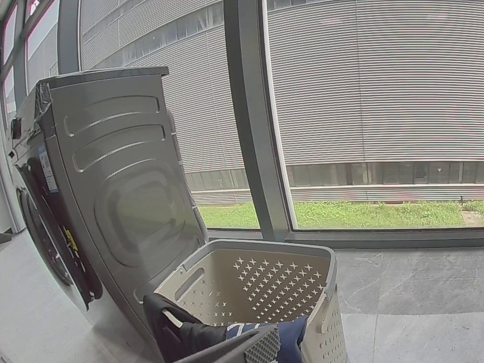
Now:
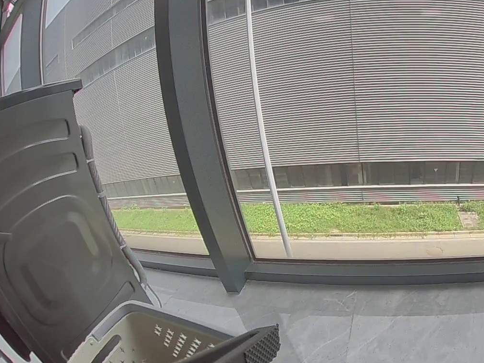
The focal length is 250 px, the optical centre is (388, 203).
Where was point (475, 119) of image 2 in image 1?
[477, 115]
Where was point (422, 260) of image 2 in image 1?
[435, 229]
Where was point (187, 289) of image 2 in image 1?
hidden
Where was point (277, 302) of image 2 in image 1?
hidden
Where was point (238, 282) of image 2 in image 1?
hidden
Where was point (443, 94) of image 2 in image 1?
[453, 95]
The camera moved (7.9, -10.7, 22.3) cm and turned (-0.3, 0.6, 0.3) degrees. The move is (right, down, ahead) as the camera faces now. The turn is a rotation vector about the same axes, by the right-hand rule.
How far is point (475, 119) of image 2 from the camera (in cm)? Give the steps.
In image 1: (477, 115)
Lens distortion: too large to triangulate
Depth by eye ≈ 74.5 cm
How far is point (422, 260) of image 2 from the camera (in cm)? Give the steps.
In image 1: (435, 229)
Lens distortion: small
With the camera's turn undone = (435, 229) rotated by (0.3, -0.6, -0.3) degrees = (432, 227)
Shift in y = 227 - 260 = -33 px
Pixels from centre = 227 - 203 = 24 px
Depth = (focal length × move down - pixels from centre × move ahead) / shift = (250 × (-10.7) - 24 × 22.3) / (-33) = (-2675 - 535.2) / (-33) = -3210.2 / (-33) = 97.3 cm
